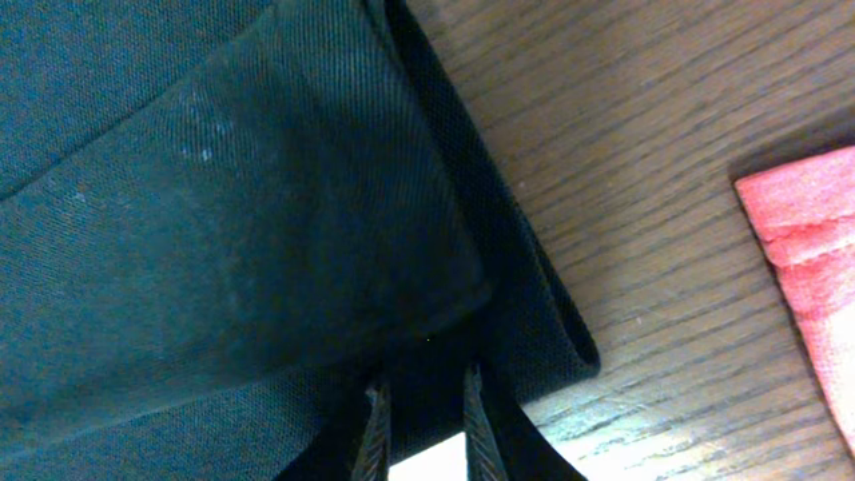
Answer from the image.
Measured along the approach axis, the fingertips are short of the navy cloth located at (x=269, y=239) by 0.8 in.
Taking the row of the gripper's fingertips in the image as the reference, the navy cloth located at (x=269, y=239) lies above it.
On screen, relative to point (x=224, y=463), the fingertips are higher.
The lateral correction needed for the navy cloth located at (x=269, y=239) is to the left.
